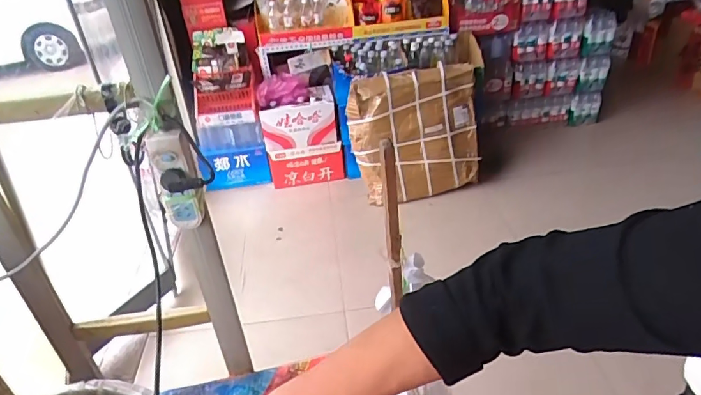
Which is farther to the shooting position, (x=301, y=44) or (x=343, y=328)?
(x=301, y=44)

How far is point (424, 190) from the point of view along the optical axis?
2.54 metres

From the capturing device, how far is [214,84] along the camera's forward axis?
7.780ft

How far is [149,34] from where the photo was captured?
0.66m

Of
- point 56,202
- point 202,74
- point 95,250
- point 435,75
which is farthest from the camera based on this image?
point 435,75

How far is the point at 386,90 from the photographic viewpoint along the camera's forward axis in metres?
2.37

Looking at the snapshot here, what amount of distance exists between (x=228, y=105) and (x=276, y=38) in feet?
1.35

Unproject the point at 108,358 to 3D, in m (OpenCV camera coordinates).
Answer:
(-0.895, 0.595, 1.785)

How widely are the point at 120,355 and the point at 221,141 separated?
1.18 meters

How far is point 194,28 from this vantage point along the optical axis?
235.1 centimetres

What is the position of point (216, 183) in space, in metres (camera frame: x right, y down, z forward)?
(-0.736, -0.076, 2.652)

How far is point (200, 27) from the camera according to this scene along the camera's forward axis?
2346 mm

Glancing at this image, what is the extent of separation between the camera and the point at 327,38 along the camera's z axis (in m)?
2.57

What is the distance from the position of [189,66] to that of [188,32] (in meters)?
0.20

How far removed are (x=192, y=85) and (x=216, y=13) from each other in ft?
1.19

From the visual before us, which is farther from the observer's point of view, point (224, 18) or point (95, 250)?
point (224, 18)

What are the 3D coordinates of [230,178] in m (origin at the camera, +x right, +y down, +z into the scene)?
(-0.658, -0.107, 2.651)

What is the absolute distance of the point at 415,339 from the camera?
38.7 cm

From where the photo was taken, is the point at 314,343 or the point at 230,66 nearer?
the point at 314,343

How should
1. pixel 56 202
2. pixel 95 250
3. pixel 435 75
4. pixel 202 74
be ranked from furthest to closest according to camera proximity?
pixel 435 75, pixel 202 74, pixel 95 250, pixel 56 202

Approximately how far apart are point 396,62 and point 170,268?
165.1 cm

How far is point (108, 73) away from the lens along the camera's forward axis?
171.5 cm

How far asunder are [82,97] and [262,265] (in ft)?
4.97
